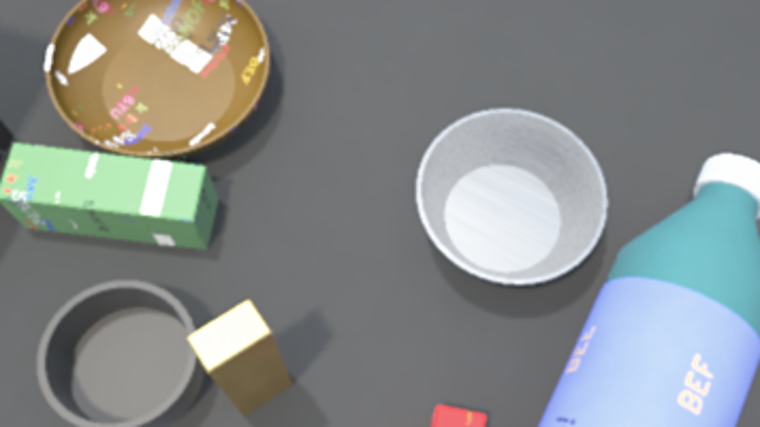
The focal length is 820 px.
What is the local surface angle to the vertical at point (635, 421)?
76 deg.
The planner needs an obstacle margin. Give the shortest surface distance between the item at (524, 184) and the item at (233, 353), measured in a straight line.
0.08 metres.
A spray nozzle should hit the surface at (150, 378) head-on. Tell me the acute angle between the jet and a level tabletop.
90 deg.
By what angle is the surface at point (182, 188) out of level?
0 deg.
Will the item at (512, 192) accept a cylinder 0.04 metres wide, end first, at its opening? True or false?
True.
